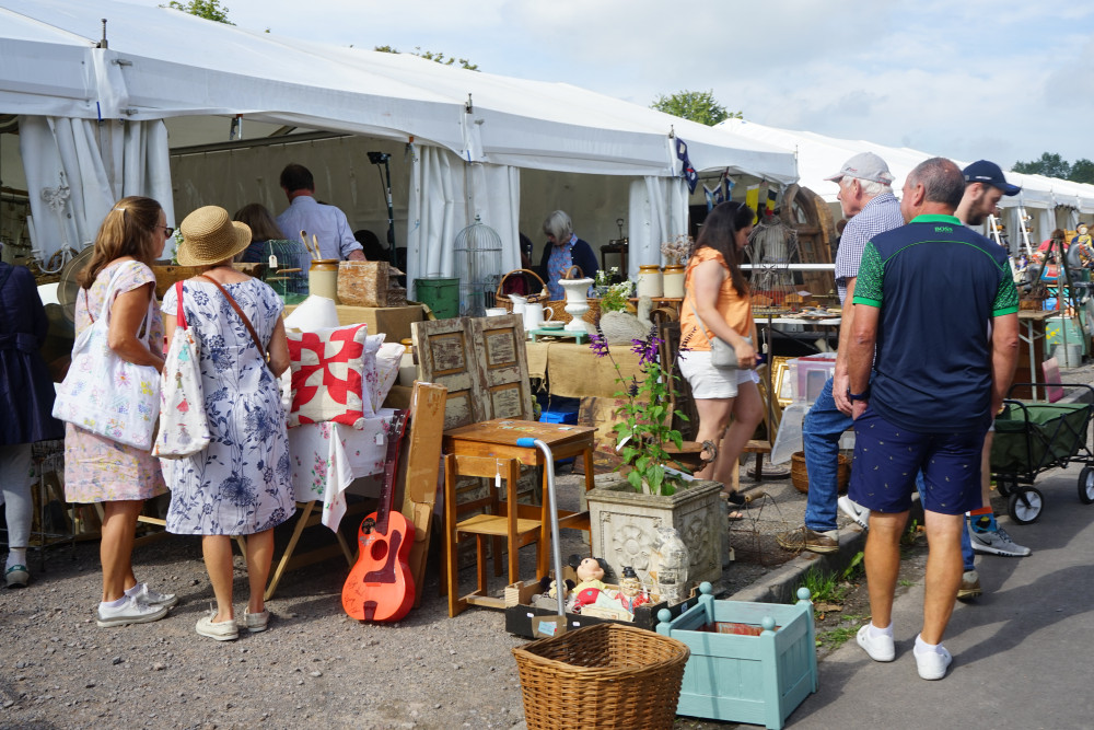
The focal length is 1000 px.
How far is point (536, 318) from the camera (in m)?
7.676
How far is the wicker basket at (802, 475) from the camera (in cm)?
648.0
